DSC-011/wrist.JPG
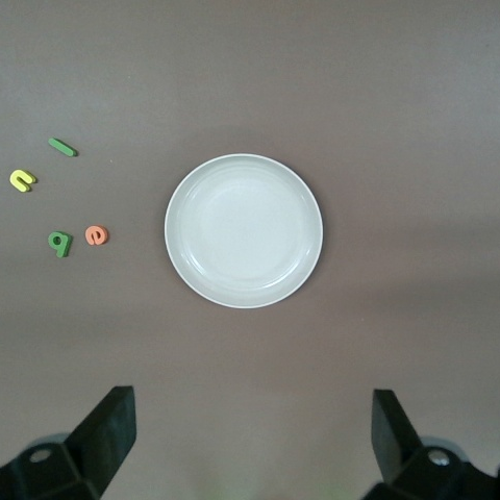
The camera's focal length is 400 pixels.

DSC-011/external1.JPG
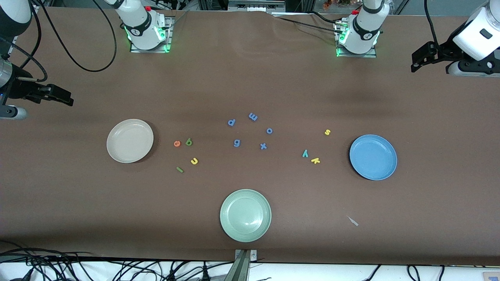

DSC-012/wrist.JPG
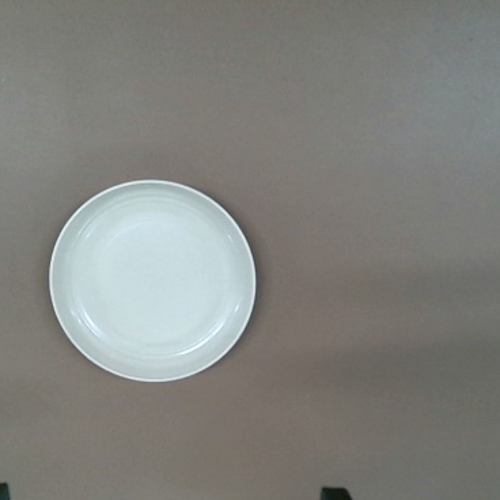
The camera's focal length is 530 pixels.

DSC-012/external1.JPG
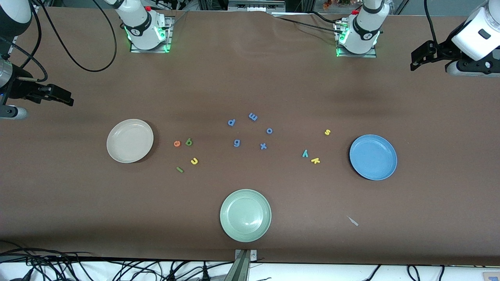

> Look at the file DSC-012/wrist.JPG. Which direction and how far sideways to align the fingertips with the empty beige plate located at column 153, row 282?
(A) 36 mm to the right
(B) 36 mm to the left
B
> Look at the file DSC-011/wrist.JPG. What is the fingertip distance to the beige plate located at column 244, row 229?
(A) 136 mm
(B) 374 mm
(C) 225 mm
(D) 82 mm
B
